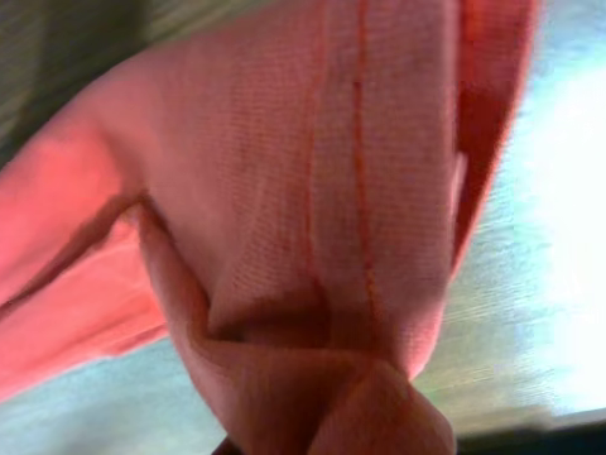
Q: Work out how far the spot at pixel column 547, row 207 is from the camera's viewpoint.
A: 19.5 centimeters
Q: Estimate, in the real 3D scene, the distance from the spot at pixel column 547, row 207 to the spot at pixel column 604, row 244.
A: 3.9 centimeters
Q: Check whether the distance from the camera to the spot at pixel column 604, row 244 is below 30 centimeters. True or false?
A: true
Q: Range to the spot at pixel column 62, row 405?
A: 34.3 centimeters
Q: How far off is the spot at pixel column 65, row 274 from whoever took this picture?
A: 23.0 centimeters
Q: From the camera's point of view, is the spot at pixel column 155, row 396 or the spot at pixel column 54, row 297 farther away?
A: the spot at pixel column 155, row 396
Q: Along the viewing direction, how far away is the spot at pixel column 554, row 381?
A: 25.9 centimeters
